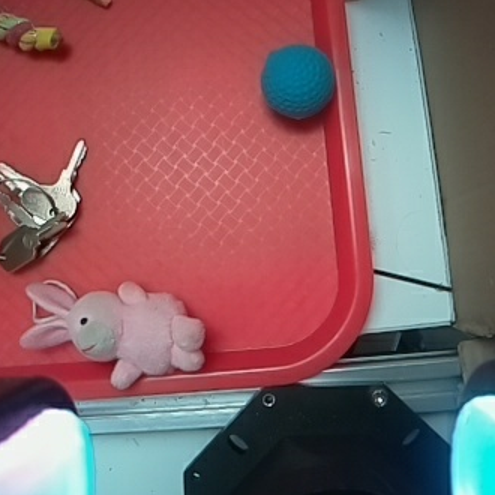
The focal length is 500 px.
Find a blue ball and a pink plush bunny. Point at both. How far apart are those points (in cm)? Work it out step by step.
Blue ball: pixel (297, 81), depth ≈ 26.9 cm
Pink plush bunny: pixel (119, 330), depth ≈ 26.3 cm
Gap in the image plane ≈ 16.5 cm
Depth gap = 26.9 − 26.3 = 0.6 cm
Total distance = √(gap in the image plane² + depth gap²) = √(16.5² + 0.6²) = 16.5 cm
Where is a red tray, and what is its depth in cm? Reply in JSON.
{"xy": [357, 237], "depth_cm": 27.9}
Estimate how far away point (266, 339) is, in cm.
28.7
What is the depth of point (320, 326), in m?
0.287
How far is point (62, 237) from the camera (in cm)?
29.4
